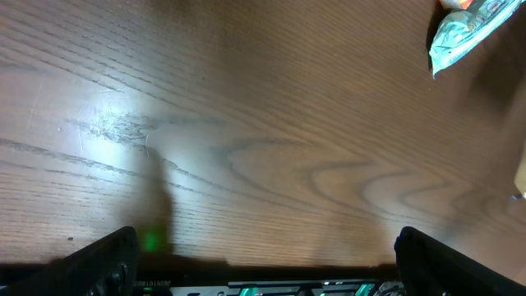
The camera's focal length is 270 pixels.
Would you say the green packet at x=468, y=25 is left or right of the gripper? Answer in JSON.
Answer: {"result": "right"}
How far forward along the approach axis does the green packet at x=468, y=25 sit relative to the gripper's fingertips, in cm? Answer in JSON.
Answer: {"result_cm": 22.8}
